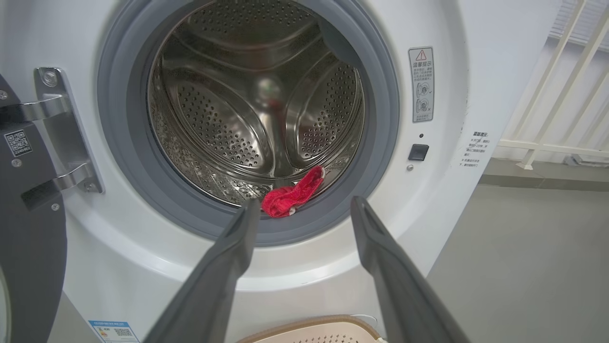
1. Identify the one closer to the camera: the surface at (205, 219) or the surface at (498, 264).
surface at (205, 219)
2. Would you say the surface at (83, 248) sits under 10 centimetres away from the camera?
no
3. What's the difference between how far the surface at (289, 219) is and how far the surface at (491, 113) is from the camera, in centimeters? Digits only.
11.7
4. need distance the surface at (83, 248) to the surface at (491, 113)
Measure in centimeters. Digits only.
52.0
